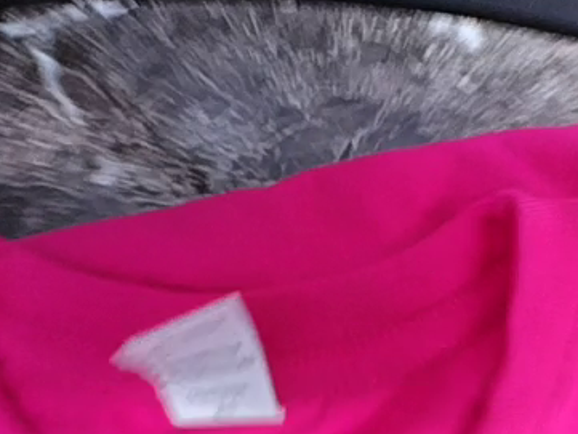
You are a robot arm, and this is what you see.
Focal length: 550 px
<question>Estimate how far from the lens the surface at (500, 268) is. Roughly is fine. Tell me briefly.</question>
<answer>0.12 m or so.</answer>
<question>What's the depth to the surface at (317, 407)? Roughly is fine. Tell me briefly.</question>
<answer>Close to 0.12 m.</answer>
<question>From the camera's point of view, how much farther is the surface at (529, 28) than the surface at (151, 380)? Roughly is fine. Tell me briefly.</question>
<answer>Close to 0.05 m.</answer>
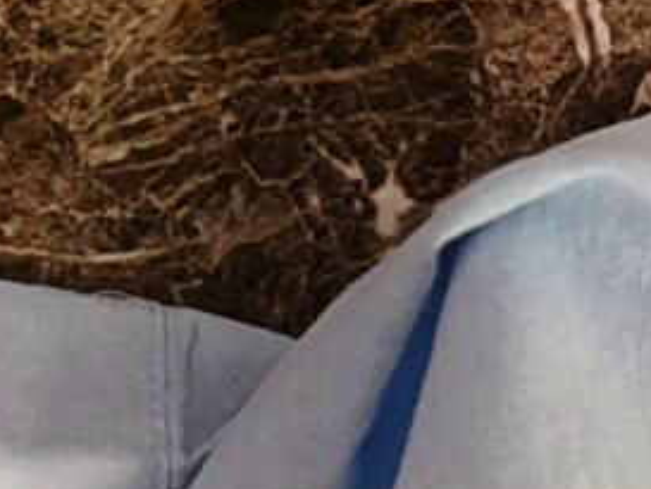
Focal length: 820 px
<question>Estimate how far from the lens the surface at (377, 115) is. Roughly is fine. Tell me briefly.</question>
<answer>0.15 m or so.</answer>
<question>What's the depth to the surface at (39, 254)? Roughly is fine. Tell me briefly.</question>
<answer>Close to 0.13 m.</answer>
